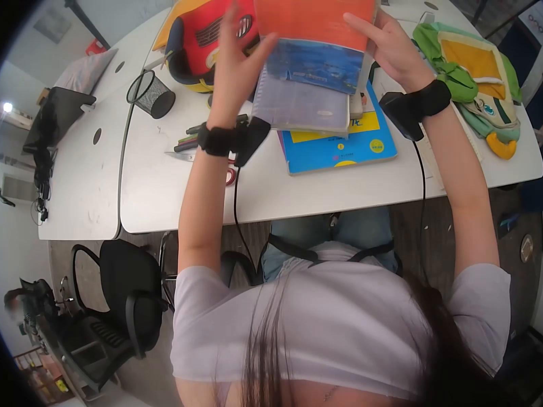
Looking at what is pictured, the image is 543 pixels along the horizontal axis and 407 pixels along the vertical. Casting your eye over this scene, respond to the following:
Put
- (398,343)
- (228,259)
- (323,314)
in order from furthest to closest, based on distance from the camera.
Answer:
1. (228,259)
2. (323,314)
3. (398,343)

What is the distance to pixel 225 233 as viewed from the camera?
106.3cm

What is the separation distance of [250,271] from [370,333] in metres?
0.466

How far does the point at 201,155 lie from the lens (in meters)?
0.245

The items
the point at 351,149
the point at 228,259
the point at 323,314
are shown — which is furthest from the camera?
the point at 228,259

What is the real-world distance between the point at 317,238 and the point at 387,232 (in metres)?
0.186

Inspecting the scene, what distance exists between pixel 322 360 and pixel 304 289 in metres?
0.101

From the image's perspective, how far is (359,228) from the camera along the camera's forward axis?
0.497m

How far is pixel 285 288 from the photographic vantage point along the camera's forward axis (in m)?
0.238

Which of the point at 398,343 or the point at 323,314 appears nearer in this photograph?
the point at 398,343

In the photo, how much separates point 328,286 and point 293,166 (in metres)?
0.186

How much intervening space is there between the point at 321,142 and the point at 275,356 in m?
0.299

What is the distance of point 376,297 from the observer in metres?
0.186

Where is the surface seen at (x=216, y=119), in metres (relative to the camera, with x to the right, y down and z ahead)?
(-0.063, -0.093, 0.215)

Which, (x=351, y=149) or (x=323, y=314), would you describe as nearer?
(x=323, y=314)

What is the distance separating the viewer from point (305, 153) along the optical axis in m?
0.323

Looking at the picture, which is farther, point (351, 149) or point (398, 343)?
point (351, 149)

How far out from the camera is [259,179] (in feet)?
1.144

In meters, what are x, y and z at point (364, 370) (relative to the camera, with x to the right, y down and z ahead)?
(0.066, 0.130, 0.111)

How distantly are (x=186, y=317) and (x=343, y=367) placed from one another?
182 millimetres

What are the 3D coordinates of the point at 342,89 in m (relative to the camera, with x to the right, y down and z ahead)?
(0.100, -0.168, 0.260)

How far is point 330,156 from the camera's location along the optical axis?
1.027 ft

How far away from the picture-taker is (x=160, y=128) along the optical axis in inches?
16.58
